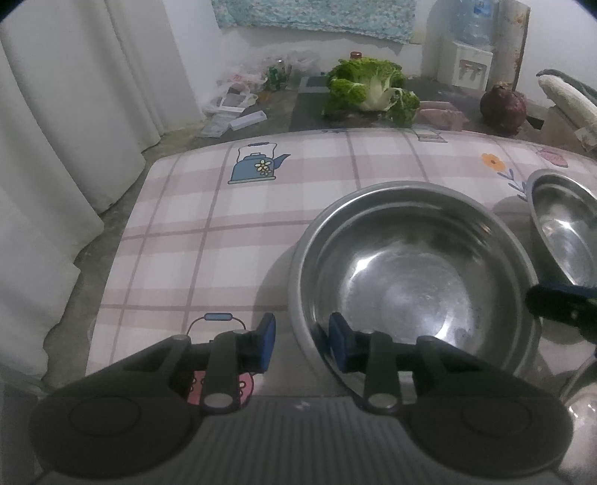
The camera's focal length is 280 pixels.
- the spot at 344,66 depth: 0.394 m
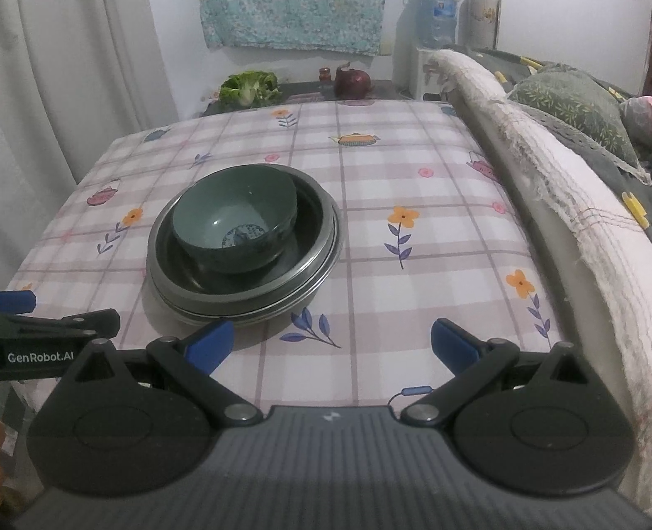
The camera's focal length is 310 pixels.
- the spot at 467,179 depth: 0.371 m
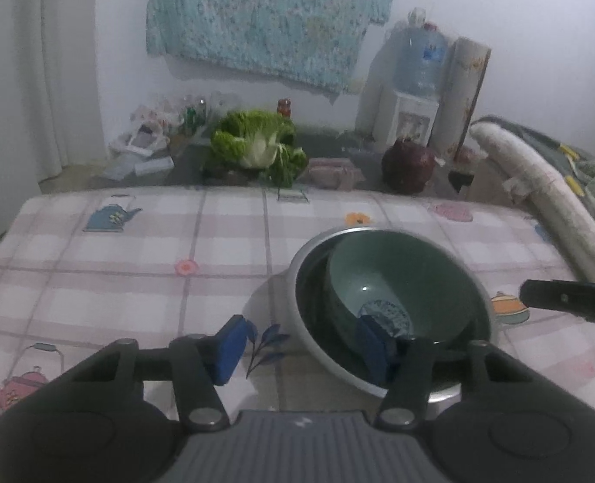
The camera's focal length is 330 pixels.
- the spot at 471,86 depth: 1.566 m
